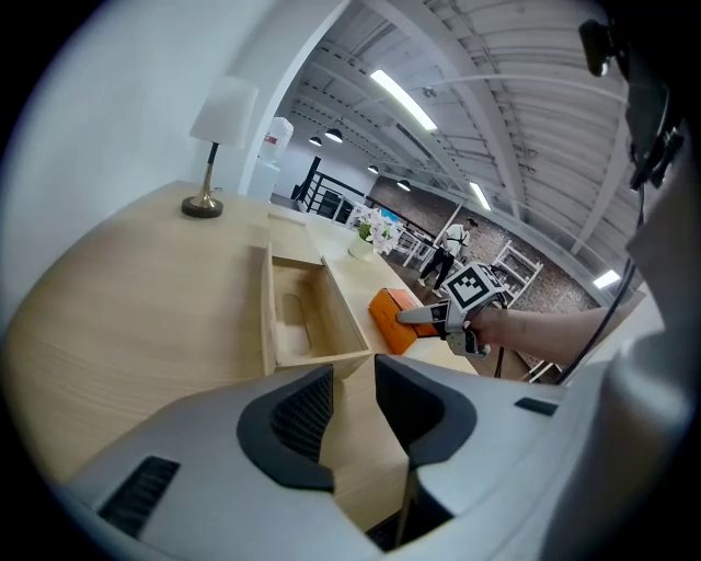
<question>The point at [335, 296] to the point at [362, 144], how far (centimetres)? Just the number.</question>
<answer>606.7</answer>
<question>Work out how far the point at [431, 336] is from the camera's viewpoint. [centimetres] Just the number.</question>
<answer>29.9</answer>
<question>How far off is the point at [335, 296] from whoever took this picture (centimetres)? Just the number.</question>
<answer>27.1</answer>
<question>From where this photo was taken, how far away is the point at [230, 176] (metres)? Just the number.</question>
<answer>0.747</answer>
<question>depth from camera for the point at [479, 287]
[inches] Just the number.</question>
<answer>8.9</answer>
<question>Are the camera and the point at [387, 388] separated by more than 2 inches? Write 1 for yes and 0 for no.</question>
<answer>1</answer>
